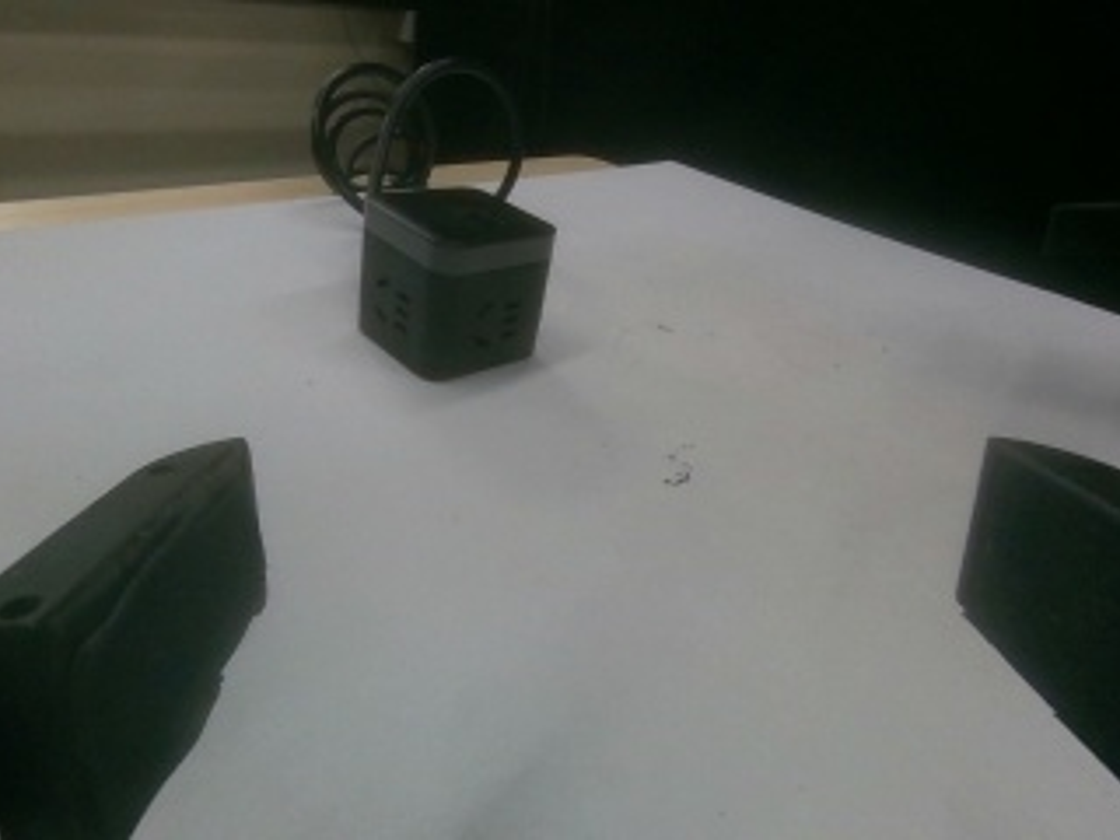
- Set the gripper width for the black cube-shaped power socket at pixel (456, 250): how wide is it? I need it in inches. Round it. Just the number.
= 3
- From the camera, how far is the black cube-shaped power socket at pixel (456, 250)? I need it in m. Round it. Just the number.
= 0.27
